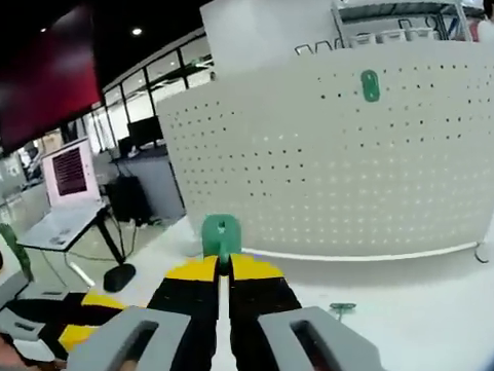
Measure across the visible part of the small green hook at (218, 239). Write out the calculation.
Actual size ≈ 2.5 cm
Endpoints: (202, 240), (241, 238)
Size in pixels = √((241 − 202)² + (240 − 238)²) = 39 px
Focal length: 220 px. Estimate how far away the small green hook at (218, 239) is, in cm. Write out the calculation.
Depth = focal length × actual size ÷ size in pixels = 220 × 2.5 ÷ 39 = 14.1 cm
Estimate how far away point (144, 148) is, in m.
2.889
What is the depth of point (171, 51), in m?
3.881
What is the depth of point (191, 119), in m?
0.425
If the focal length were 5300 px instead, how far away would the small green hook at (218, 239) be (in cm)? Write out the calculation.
Depth = focal length × actual size ÷ size in pixels = 5300 × 2.5 ÷ 39 = 339.7 cm
